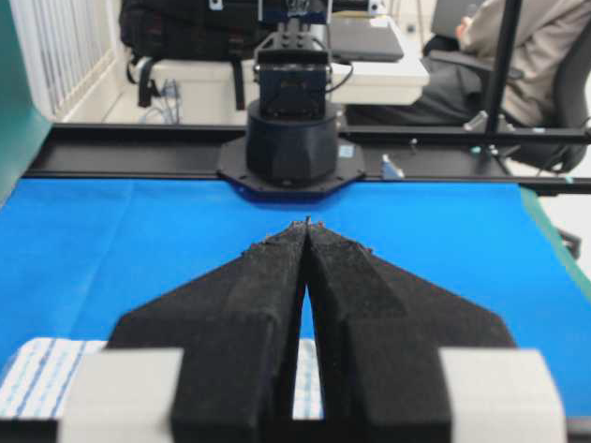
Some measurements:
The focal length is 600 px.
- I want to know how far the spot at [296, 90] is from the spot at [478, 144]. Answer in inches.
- Approx. 15.1 inches
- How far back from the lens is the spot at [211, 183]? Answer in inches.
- Approx. 32.2 inches
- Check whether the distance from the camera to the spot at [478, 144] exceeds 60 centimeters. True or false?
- True
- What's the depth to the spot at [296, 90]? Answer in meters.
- Approx. 0.689 meters
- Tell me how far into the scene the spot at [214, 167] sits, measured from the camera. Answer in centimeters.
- Approx. 84.5 centimeters
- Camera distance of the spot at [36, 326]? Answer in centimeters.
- Approx. 55.9 centimeters
